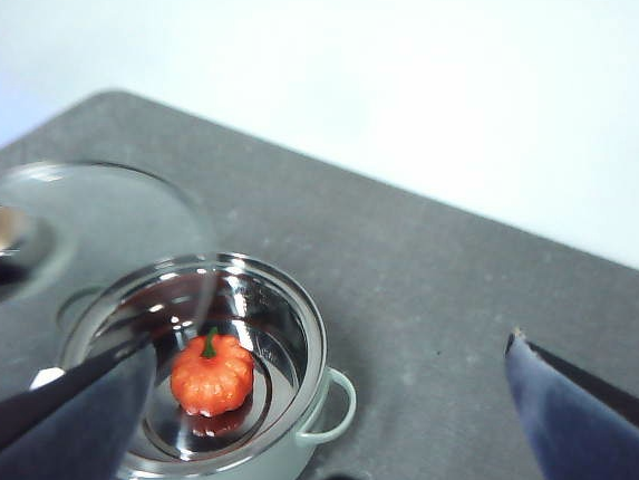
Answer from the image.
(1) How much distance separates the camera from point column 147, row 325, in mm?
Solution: 541
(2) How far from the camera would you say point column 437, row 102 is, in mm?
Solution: 740
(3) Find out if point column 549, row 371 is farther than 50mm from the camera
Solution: yes
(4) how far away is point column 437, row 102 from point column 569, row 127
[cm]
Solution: 18.2
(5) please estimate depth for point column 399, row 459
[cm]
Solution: 53.2
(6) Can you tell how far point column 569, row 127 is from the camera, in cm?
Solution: 67.2
